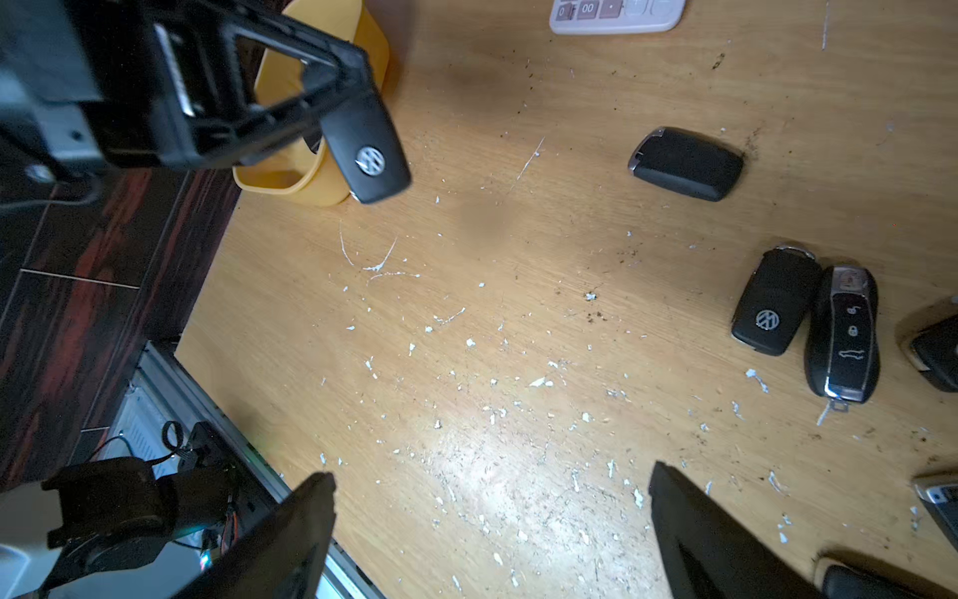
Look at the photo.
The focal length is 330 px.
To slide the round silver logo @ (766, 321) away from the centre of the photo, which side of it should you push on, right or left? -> left
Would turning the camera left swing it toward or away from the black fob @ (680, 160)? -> away from
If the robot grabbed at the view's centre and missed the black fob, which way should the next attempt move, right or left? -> right
